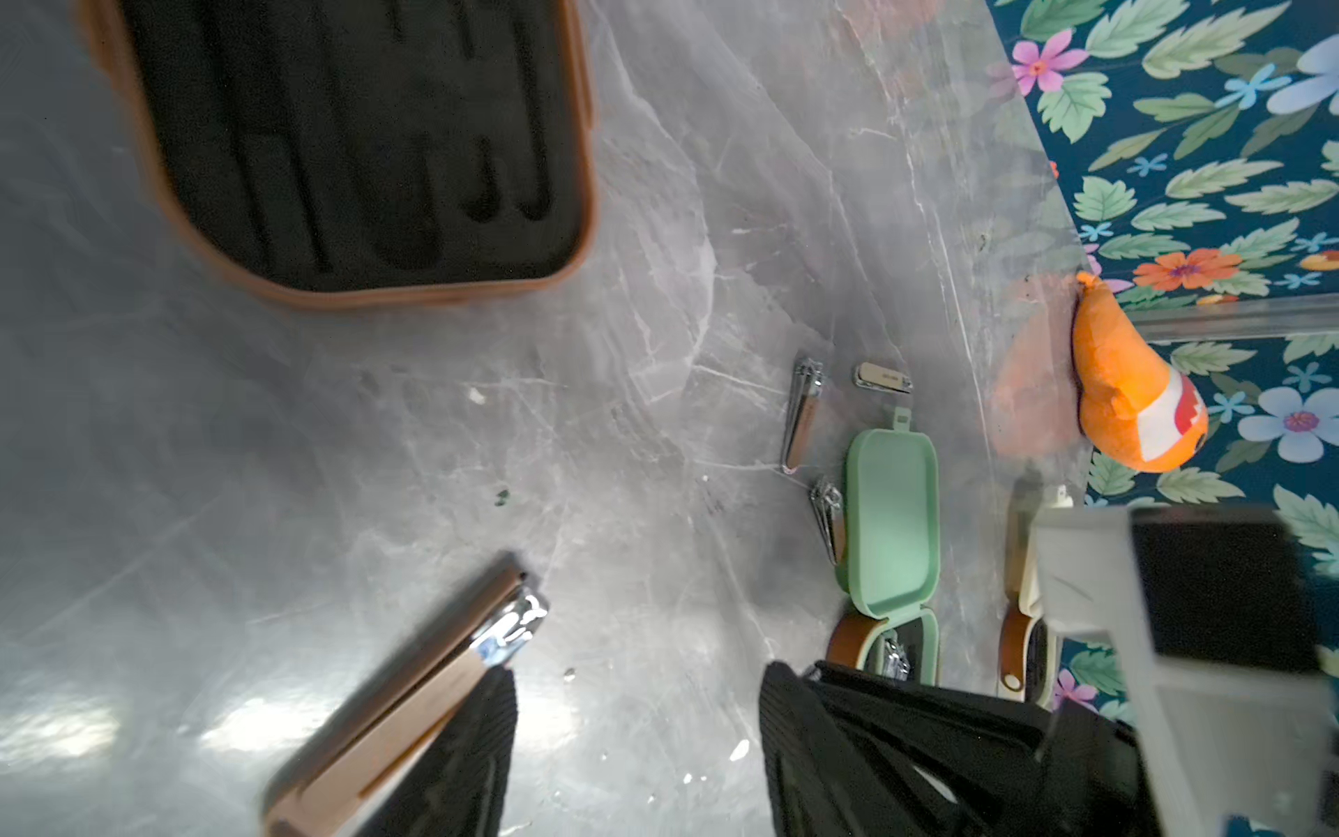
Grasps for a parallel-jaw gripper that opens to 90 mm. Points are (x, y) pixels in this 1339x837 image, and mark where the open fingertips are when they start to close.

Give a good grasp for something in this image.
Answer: [[775, 393], [822, 414]]

